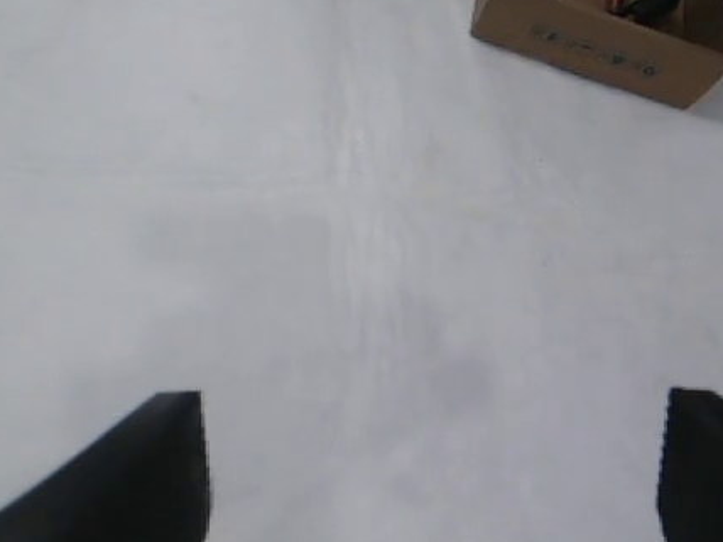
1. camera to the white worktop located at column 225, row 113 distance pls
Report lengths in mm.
430 millimeters from the camera.
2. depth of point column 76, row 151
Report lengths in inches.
About 15.9 inches.
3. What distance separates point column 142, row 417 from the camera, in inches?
I'd say 4.3 inches.
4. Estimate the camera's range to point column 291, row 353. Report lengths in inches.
Its depth is about 15.4 inches.
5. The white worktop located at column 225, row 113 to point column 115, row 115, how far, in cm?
5.2 centimeters or so.
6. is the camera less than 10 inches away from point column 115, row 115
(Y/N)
N
